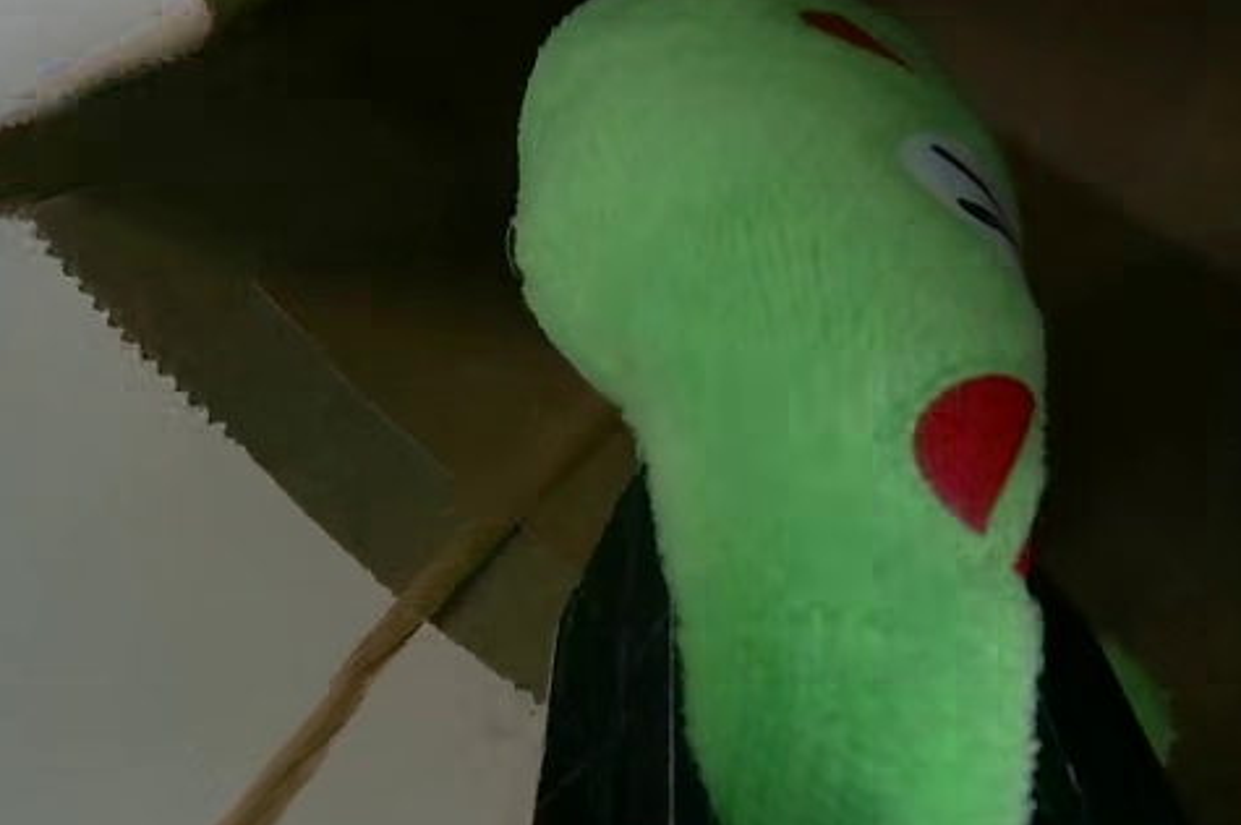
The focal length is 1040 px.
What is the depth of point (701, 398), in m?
0.07
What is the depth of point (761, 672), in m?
0.06
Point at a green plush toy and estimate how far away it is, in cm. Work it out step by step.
Position in the image: (766, 231)
Endpoints: (653, 500), (1043, 365)
Span in the image = sqrt((1043 - 653)^2 + (500 - 365)^2) = 413 px
Real span ≈ 2.6 cm
Depth = focal length * real span / span in the image = 1040 * 2.6 / 413 = 6.5 cm
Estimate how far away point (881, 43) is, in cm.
9.8
